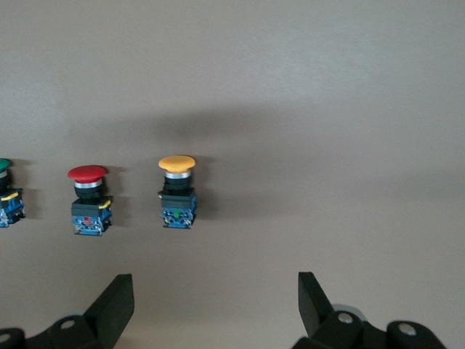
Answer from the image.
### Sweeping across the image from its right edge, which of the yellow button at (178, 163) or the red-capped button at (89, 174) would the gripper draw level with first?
the yellow button

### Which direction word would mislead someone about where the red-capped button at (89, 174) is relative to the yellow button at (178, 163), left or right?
right

